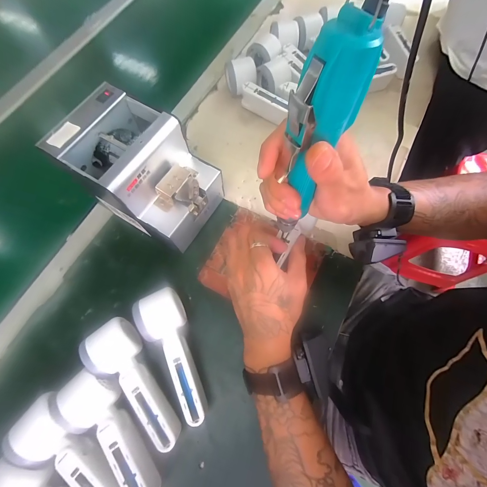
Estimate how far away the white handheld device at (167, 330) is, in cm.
32.3
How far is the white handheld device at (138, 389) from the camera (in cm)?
30.9
